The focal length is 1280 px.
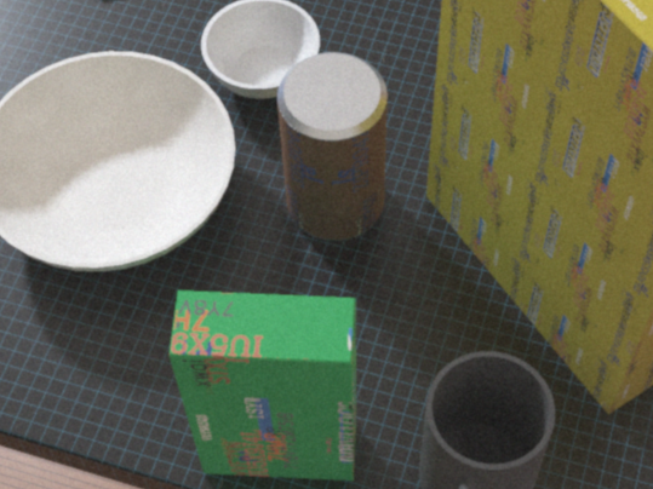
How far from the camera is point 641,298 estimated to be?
2.199 feet

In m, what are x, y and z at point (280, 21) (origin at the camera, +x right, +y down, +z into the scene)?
(-0.033, -0.162, 0.929)

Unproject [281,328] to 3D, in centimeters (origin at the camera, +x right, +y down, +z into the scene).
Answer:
(-2.2, 4.2, 63.7)

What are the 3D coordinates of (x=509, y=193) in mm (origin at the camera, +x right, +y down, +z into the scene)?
(108, -30, 749)

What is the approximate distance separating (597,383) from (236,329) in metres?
0.254

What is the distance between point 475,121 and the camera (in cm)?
74.1

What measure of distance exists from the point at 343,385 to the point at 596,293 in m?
0.163

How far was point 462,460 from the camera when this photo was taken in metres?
0.667

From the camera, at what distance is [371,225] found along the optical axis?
852 millimetres

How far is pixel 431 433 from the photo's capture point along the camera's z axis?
67.7cm

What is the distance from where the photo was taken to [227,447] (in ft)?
2.399

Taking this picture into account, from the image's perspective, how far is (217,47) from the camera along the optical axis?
3.015ft

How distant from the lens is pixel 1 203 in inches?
33.33

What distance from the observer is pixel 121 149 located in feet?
2.923

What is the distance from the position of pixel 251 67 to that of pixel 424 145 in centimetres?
14.1
